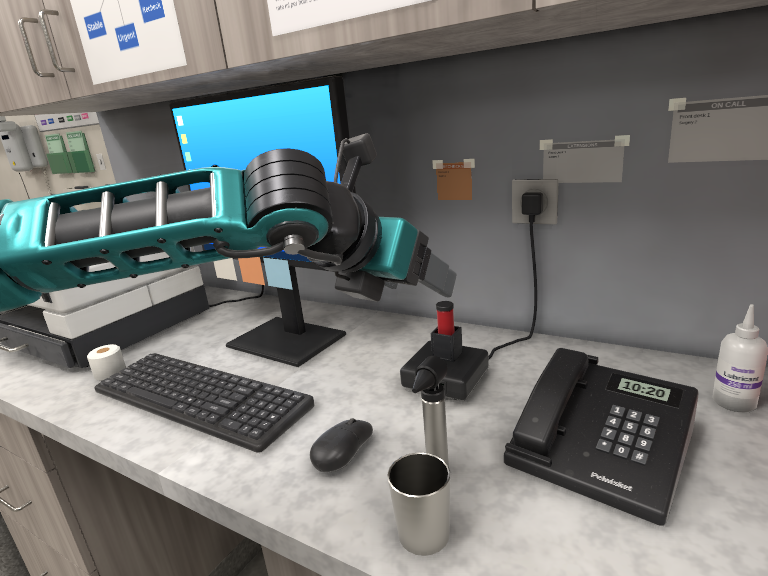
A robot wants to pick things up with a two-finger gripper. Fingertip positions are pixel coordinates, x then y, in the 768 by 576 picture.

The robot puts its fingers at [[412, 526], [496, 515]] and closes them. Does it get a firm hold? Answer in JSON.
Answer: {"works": false, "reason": "slips"}

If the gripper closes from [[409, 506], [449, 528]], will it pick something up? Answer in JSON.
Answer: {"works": false, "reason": "slips"}

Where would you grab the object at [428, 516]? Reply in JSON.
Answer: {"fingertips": [[381, 514], [462, 503]]}

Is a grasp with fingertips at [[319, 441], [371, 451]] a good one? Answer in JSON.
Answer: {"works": true}

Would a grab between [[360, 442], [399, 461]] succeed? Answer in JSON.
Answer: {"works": false, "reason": "finger_hits_object"}

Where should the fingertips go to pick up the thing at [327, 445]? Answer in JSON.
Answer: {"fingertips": [[306, 458], [364, 458]]}

